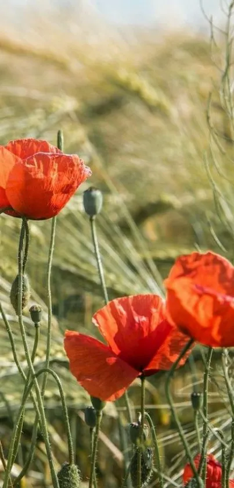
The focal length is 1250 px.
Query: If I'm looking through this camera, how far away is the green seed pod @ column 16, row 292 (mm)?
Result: Around 685 millimeters.
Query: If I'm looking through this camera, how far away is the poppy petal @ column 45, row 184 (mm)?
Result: Around 663 millimeters.
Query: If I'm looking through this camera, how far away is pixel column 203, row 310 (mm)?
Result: Around 565 millimeters.
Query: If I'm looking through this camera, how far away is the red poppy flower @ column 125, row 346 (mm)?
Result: Around 638 millimeters.
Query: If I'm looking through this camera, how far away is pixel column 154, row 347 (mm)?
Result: Around 646 millimeters.
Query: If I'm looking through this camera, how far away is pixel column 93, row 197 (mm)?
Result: Around 774 millimeters.
